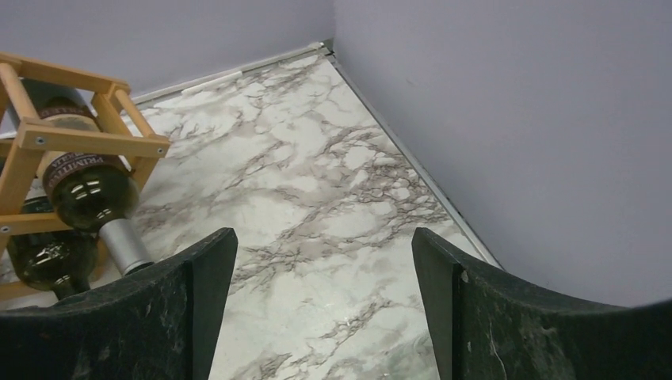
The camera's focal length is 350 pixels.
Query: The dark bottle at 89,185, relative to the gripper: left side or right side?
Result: Left.
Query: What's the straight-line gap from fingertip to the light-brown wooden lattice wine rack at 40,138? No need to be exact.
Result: 28 cm.
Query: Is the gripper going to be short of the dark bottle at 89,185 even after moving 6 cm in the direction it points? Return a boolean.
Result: True
